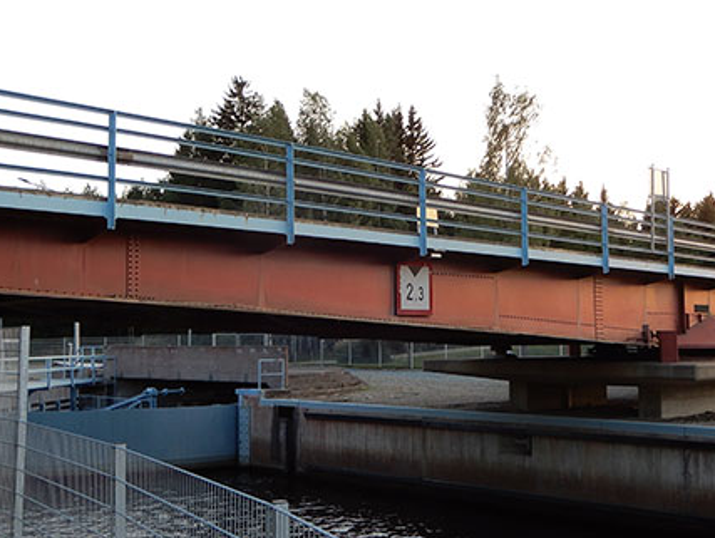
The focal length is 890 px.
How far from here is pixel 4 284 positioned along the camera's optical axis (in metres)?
11.1

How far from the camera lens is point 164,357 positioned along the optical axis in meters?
40.2

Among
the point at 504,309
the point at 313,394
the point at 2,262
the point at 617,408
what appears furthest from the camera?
the point at 313,394

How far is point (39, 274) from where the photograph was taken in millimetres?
11330

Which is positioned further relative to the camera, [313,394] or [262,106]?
[262,106]

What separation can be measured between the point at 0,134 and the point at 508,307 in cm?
968

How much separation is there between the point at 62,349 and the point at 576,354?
3449 cm

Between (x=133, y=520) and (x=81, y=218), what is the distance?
225 inches

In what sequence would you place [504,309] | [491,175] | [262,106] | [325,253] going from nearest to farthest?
[325,253] → [504,309] → [491,175] → [262,106]

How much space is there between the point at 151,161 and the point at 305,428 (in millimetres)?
17672

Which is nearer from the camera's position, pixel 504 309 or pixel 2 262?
pixel 2 262

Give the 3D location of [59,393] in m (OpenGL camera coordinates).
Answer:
(-13.32, -5.54, -39.33)

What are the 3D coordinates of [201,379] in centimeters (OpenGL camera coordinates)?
(-668, -473, -3790)

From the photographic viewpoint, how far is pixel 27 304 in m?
12.6

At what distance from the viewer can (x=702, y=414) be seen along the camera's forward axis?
892 inches

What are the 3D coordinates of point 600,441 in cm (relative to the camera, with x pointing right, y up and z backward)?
(559, -398, -2073)

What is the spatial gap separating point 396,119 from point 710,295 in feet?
191

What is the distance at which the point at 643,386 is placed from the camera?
21713mm

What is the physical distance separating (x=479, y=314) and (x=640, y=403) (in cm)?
773

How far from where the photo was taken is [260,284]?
13.4 m

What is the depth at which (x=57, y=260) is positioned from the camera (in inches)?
452

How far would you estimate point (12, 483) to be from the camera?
846cm

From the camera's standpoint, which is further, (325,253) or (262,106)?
(262,106)
